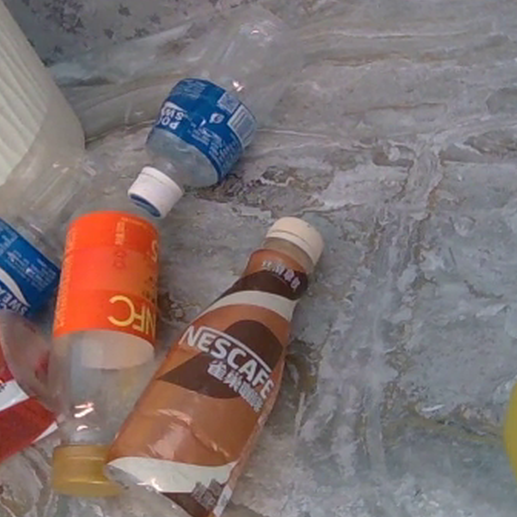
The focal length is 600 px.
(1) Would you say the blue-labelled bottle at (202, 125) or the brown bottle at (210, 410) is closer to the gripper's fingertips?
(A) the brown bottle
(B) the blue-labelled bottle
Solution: (A) the brown bottle
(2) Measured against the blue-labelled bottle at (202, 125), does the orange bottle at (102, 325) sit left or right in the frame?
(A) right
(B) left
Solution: (B) left
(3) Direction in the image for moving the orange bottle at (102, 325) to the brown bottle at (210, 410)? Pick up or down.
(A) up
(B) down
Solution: (B) down
